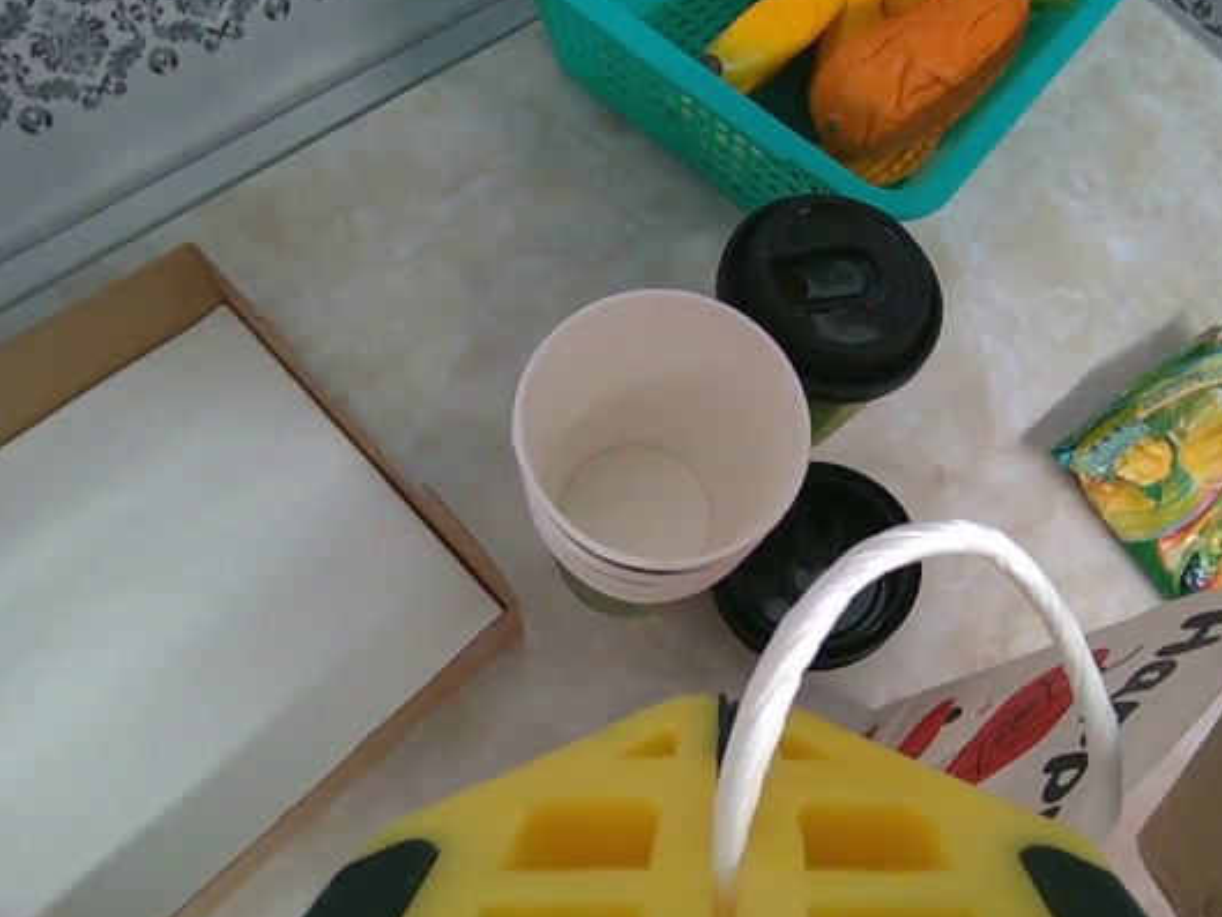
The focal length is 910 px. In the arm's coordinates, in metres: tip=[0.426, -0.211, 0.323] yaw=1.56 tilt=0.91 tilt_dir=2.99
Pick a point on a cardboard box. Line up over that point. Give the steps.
Cardboard box: at (98, 338)
Where the gripper would land: (729, 748)
Offset right in the image ≈ -0.215 m
Offset up in the image ≈ 0.179 m
Image right, in the arm's axes = (cos(yaw), sin(yaw)) = (cos(1.56), sin(1.56)) = (0.011, 1.000)
Image up, in the arm's axes = (-sin(yaw), cos(yaw)) = (-1.000, 0.011)
Move = offset right × image right + offset up × image up = -0.215 × (0.011, 1.000) + 0.179 × (-1.000, 0.011) = (-0.181, -0.213) m
Target = tip + move = (0.426, -0.211) + (-0.181, -0.213) = (0.245, -0.424) m
Length of the move = √((-0.181)² + (-0.213)²) = 0.280 m
Lined up to begin with (within 0.02 m)? 0.280 ≥ 0.02, so no
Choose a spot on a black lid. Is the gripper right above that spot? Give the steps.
Black lid: at (825, 271)
Where the gripper would land: (729, 748)
Offset right in the image ≈ 0.070 m
Offset up in the image ≈ 0.188 m
Image right, in the arm's axes = (cos(yaw), sin(yaw)) = (cos(1.56), sin(1.56)) = (0.011, 1.000)
Image up, in the arm's axes = (-sin(yaw), cos(yaw)) = (-1.000, 0.011)
Move = offset right × image right + offset up × image up = 0.070 × (0.011, 1.000) + 0.188 × (-1.000, 0.011) = (-0.187, 0.072) m
Target = tip + move = (0.426, -0.211) + (-0.187, 0.072) = (0.239, -0.139) m
Length of the move = √((-0.187)² + 0.072²) = 0.200 m
Lined up (within 0.02 m)? 0.200 ≥ 0.02, so no
